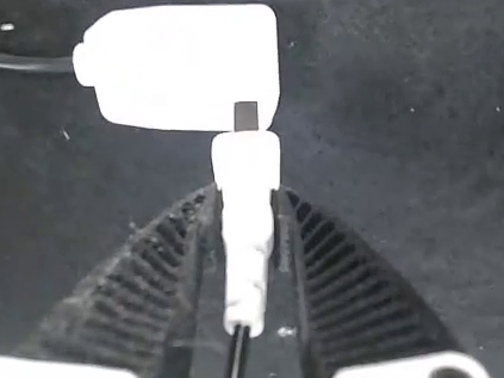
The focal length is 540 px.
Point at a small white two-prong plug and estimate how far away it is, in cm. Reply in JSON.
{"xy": [247, 211], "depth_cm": 12.1}
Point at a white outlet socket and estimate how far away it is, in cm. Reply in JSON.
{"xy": [184, 67], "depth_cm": 13.9}
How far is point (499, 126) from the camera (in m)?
0.164
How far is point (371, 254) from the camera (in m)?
0.104
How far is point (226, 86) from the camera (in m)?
0.139
